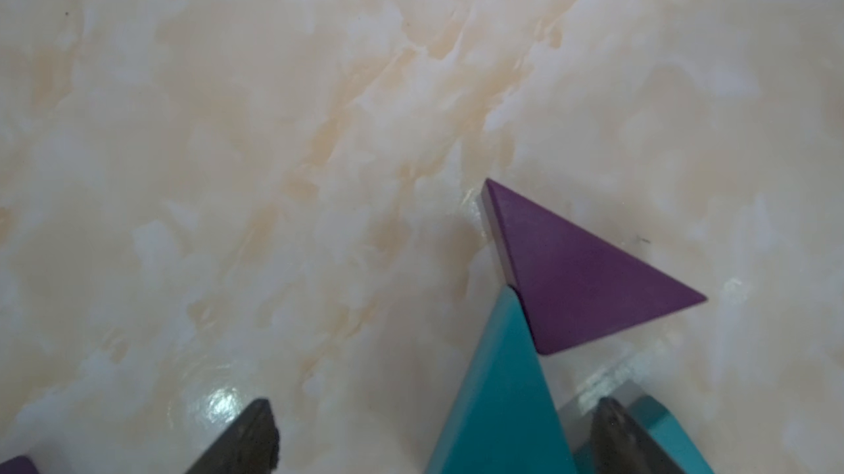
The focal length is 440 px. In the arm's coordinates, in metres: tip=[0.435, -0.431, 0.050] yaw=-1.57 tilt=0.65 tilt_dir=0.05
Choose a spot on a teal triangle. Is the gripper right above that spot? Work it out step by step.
Teal triangle: pixel (501, 463)
Spot straight below the gripper: (442, 382)
Offset right in the image: about 0.014 m
Offset up in the image: about -0.009 m
Image right, in the arm's axes = (cos(yaw), sin(yaw)) = (cos(-1.57), sin(-1.57)) = (0.001, -1.000)
Image up, in the arm's axes = (-sin(yaw), cos(yaw)) = (1.000, 0.001)
Move = offset right * image right + offset up * image up = 0.014 * (0.001, -1.000) + (-0.009) * (1.000, 0.001) = (-0.009, -0.014) m
Goal = tip + move = (0.435, -0.431) + (-0.009, -0.014) = (0.426, -0.445) m
Length of the move = sqrt((-0.009)^2 + (-0.014)^2) = 0.017 m
Lined up (within 0.02 m)? 0.017 < 0.02, so yes
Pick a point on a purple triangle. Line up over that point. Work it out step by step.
Purple triangle: pixel (589, 291)
Spot straight below the gripper: (442, 382)
Offset right in the image: about 0.036 m
Offset up in the image: about 0.026 m
Image right, in the arm's axes = (cos(yaw), sin(yaw)) = (cos(-1.57), sin(-1.57)) = (0.001, -1.000)
Image up, in the arm's axes = (-sin(yaw), cos(yaw)) = (1.000, 0.001)
Move = offset right * image right + offset up * image up = 0.036 * (0.001, -1.000) + 0.026 * (1.000, 0.001) = (0.026, -0.036) m
Goal = tip + move = (0.435, -0.431) + (0.026, -0.036) = (0.461, -0.467) m
Length of the move = sqrt(0.026^2 + (-0.036)^2) = 0.044 m
Lined up before the move (within 0.02 m)? 0.044 >= 0.02, so no
